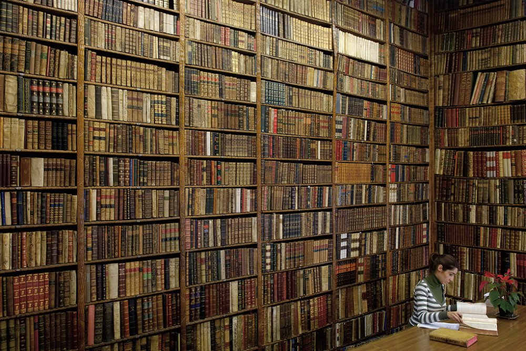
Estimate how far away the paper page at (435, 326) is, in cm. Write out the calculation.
Edge pixels: (417, 324), (459, 326)
Real size ≈ 26.6 cm
Size in pixels = √((459 - 417)² + (326 - 324)²) = 42 px
Focal length ≈ 440 px
Depth = focal length · real size / size in pixels = 440 · 26.6 / 42 = 278.7 cm
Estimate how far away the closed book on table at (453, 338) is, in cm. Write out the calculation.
Edge pixels: (430, 332), (476, 341)
Real size ≈ 26.7 cm
Size in pixels = √((476 - 430)² + (341 - 332)²) = 47 px
Depth = focal length · real size / size in pixels = 440 · 26.7 / 47 = 250.0 cm
